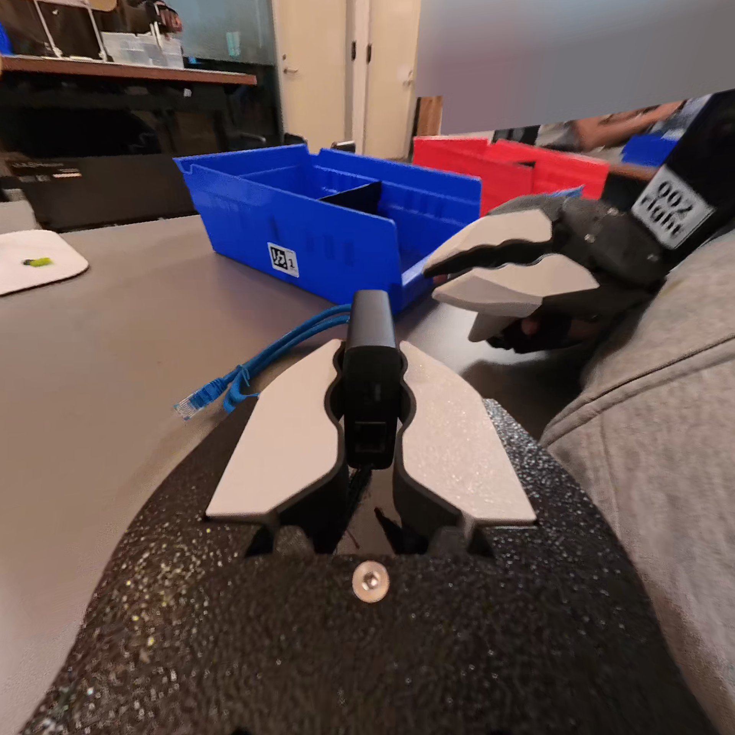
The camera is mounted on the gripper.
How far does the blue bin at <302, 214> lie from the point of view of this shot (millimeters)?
around 276 mm

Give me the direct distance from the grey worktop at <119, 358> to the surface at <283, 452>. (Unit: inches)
around 10 in

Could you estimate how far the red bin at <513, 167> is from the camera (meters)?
around 0.46 m

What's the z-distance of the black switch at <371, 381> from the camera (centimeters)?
around 10 cm

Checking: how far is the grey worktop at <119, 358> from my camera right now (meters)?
around 0.25 m

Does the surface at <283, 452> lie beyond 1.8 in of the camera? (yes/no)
yes

